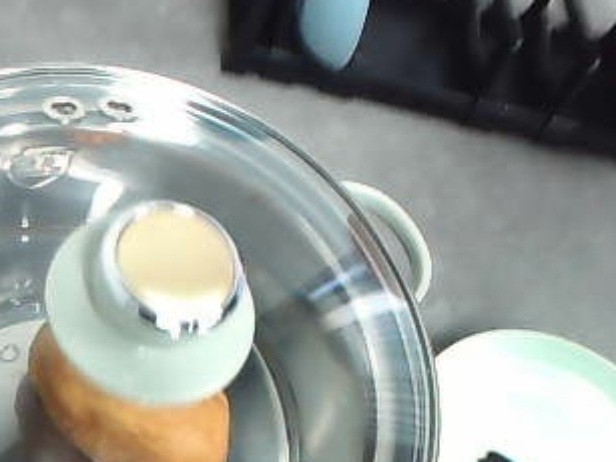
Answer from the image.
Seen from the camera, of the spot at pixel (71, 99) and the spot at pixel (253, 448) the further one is the spot at pixel (253, 448).
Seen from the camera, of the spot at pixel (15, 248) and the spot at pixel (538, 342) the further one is the spot at pixel (538, 342).
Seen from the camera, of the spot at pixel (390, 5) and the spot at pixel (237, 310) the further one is the spot at pixel (390, 5).
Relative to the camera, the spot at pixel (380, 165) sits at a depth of 24.5 inches.
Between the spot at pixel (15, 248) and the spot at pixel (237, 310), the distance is 5.9 inches.
